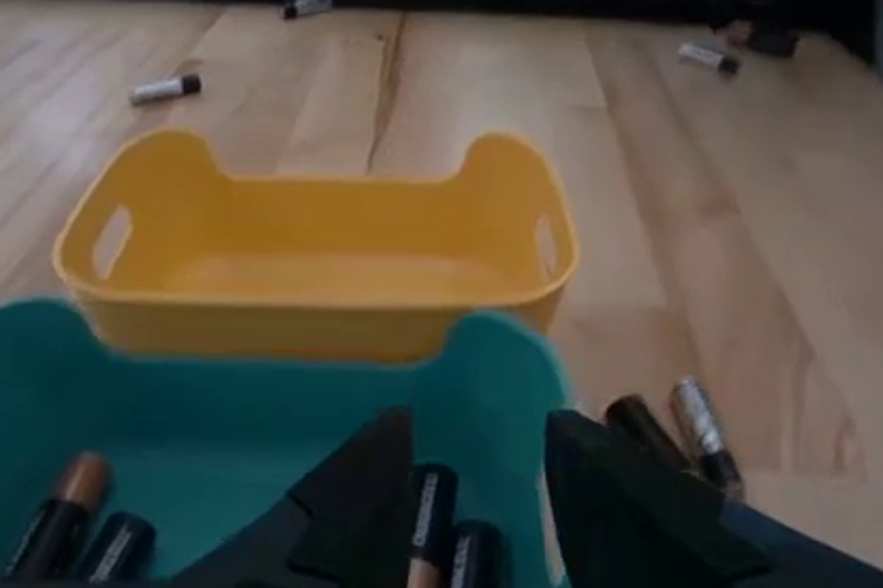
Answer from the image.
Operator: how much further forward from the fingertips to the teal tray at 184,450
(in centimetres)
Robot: Still 8.9 centimetres.
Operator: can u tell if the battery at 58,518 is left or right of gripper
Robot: Left, judging by the image.
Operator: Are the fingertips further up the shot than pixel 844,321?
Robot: No.
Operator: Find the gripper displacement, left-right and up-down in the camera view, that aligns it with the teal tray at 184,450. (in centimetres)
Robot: I'd say 8.0 centimetres to the left and 5.6 centimetres down.
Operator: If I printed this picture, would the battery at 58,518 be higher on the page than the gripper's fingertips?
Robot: No.
